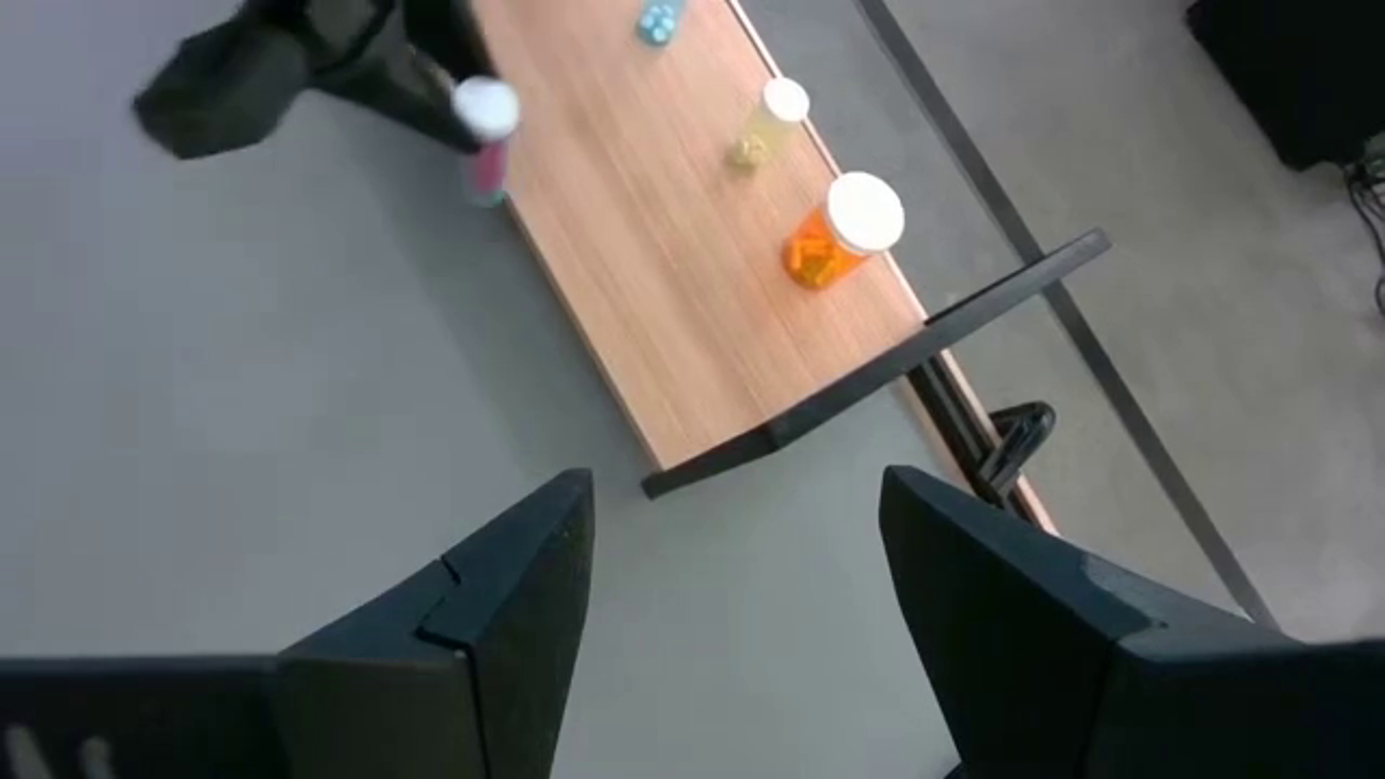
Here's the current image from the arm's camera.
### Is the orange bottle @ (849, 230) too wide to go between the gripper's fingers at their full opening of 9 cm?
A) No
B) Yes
A

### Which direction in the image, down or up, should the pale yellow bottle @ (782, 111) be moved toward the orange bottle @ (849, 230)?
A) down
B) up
A

